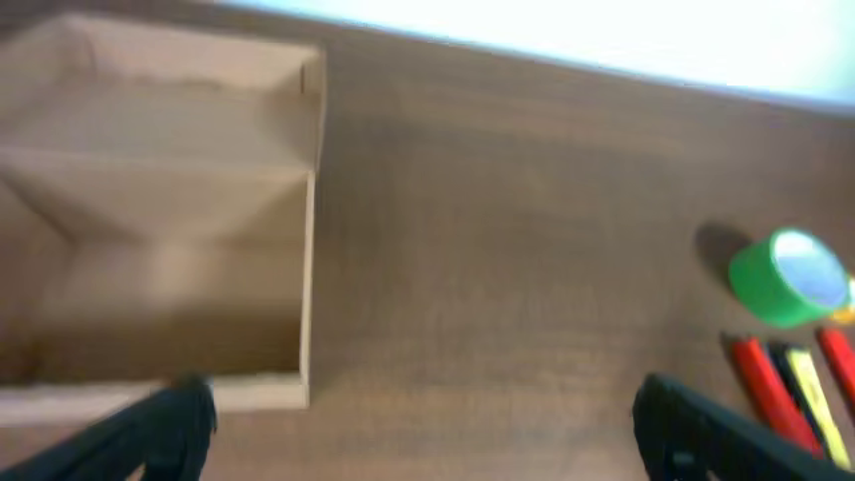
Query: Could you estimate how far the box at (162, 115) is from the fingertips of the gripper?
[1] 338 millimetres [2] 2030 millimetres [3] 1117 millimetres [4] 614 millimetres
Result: 1
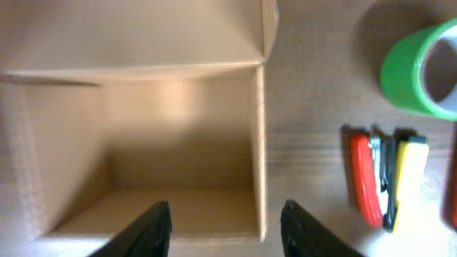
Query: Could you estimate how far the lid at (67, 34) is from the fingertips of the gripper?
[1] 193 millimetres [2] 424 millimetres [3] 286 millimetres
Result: 1
